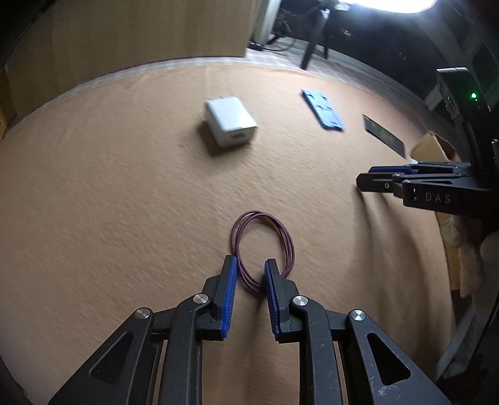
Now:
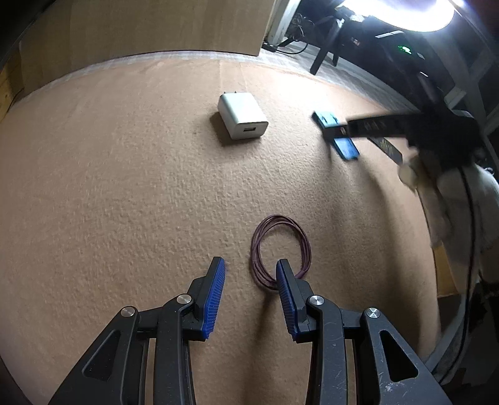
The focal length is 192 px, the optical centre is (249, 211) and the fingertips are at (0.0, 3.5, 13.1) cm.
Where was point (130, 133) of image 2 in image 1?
[119, 153]
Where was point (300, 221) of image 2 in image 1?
[297, 228]
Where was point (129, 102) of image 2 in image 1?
[116, 120]
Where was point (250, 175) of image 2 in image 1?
[241, 185]
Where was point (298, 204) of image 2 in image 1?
[296, 210]
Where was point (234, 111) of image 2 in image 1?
[220, 118]
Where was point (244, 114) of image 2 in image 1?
[230, 120]
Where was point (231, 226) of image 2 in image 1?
[225, 241]
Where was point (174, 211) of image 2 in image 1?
[166, 230]
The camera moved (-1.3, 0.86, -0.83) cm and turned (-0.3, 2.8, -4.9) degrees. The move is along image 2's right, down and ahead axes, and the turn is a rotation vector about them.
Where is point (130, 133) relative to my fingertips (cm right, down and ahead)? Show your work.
Same point in image 1: (119, 153)
Lens distortion: too large to triangulate
Depth: about 16.1 cm
Right of the camera: about -12.4 cm
Down from the camera: about -8.2 cm
From the fingertips = (right, down, depth) - fingertips = (-12.4, -8.2, 16.1) - (0.0, 3.5, 13.1) = (-12.4, -11.7, 3.0) cm
Between the fingers? no
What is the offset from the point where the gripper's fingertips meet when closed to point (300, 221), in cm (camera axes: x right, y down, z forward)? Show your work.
Same point in image 1: (297, 228)
Lens distortion: too large to triangulate
Depth: about 17.0 cm
Right of the camera = (x - centre x) * depth / focal length = (300 - 249) * 17.0 / 192 = 4.5 cm
Down from the camera = (y - centre y) * depth / focal length = (221 - 211) * 17.0 / 192 = 0.9 cm
From the fingertips = (right, down, depth) - fingertips = (4.5, 0.9, 17.0) - (0.0, 3.5, 13.1) = (4.5, -2.6, 3.9) cm
Between the fingers? no
